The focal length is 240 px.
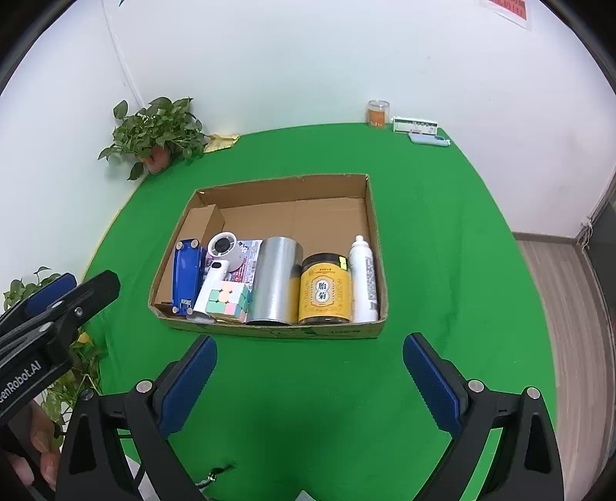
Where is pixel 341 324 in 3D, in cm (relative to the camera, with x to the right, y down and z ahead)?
(5.0, 8.3, 37.2)

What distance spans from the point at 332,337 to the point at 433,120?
1106mm

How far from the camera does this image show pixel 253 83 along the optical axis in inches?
32.28

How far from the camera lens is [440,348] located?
1.220ft

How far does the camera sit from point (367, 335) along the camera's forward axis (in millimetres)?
394

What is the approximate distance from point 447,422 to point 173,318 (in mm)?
535

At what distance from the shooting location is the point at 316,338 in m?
0.415

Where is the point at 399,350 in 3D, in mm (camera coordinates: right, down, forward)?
(157, 138, 383)

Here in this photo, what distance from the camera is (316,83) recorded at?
0.809 m

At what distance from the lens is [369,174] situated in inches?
26.12

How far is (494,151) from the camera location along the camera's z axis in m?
0.860

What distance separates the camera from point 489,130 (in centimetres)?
77.8

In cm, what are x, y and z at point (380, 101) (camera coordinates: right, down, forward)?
(32.1, -77.5, 83.5)

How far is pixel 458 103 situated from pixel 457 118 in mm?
82

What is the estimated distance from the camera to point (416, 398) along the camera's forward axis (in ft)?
1.093

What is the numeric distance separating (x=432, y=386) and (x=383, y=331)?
1.116ft
